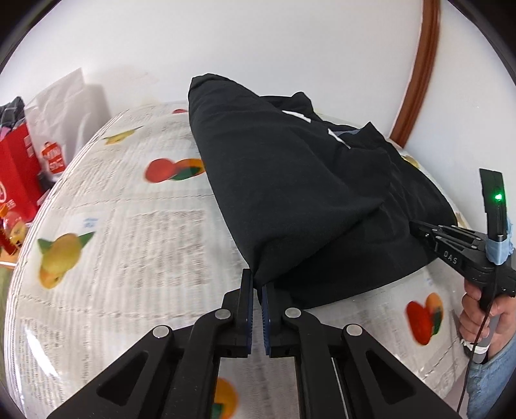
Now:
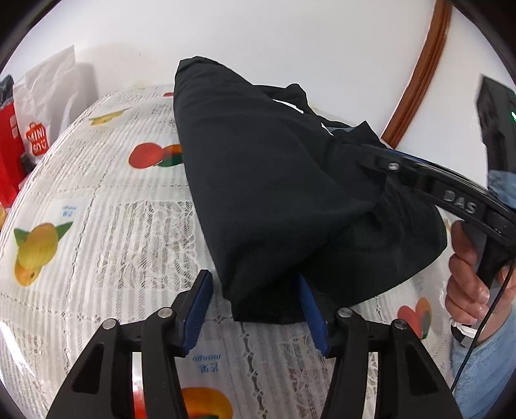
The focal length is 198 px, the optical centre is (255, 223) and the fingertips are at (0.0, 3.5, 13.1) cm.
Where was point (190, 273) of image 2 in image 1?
[204, 271]
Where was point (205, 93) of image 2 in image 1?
[220, 109]
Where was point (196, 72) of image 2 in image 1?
[209, 88]
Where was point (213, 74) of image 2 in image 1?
[225, 90]
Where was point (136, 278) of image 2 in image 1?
[154, 278]
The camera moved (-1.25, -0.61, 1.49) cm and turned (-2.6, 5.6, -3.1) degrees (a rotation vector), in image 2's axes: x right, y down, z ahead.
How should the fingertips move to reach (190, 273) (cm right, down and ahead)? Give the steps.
In image 1: (204, 271)
Lens distortion: too large to triangulate
Estimated depth ~ 14.4 cm
Right of the camera ~ -5.0 cm
Down from the camera ~ 3.9 cm
From the fingertips = (right, down, depth) - fingertips = (-5.0, 3.9, 14.4) - (0.0, 3.5, 13.1) = (-5.0, 0.4, 1.3) cm
If I closed now, would that point be between the fingertips? maybe
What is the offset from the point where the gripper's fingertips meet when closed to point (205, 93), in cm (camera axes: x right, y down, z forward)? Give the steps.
In image 1: (220, 109)
Lens distortion: too large to triangulate
Estimated depth ~ 16.2 cm
Right of the camera ~ -5.0 cm
Down from the camera ~ -13.0 cm
From the fingertips = (right, down, depth) - fingertips = (-5.0, -13.0, 16.2) - (0.0, 3.5, 13.1) = (-5.0, -16.5, 3.1) cm
If I closed now, would that point be between the fingertips? no
